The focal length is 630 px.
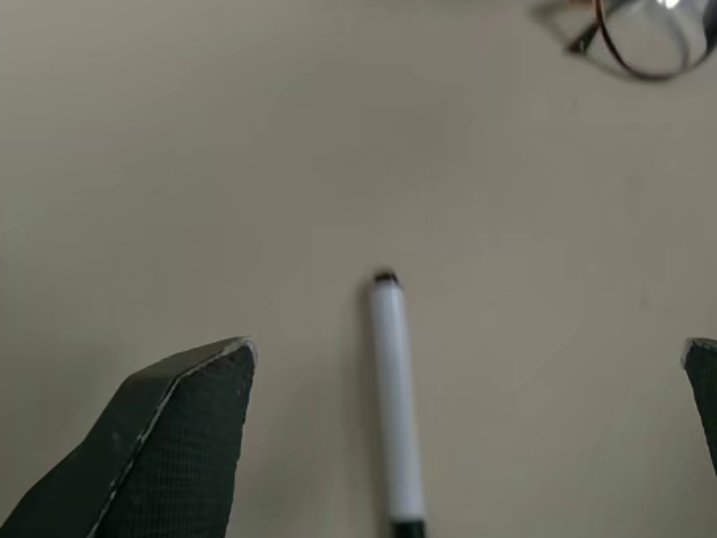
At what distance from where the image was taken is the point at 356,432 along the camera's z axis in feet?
0.543

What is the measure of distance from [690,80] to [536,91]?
6.4 cm

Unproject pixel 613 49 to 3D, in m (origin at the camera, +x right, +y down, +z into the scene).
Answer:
(0.096, -0.083, 0.232)

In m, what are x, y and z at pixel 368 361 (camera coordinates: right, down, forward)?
(0.003, 0.026, 0.175)

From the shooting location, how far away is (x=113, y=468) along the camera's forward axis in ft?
0.208

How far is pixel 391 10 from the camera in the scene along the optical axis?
23.6cm

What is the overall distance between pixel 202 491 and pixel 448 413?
0.102m

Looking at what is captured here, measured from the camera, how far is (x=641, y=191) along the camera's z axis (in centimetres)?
20.9

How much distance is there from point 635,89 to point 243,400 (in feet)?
0.646

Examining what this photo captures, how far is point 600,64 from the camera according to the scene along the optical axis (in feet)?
0.761

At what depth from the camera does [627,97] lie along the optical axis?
22.6 centimetres

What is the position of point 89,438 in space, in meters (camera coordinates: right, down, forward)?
(-0.029, 0.018, 0.069)

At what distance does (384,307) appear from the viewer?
0.178 metres

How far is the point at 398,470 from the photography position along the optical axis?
16.1 centimetres

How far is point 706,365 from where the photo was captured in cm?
9.2

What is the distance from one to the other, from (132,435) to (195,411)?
13mm
